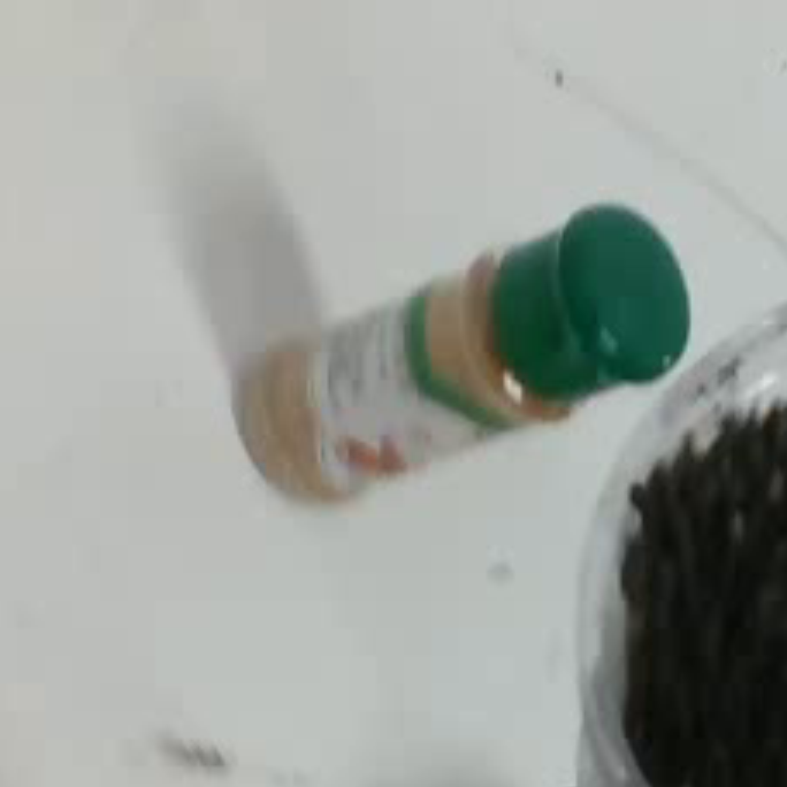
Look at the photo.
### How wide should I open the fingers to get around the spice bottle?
3.3 centimetres.

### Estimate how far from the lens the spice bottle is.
39.6 centimetres.

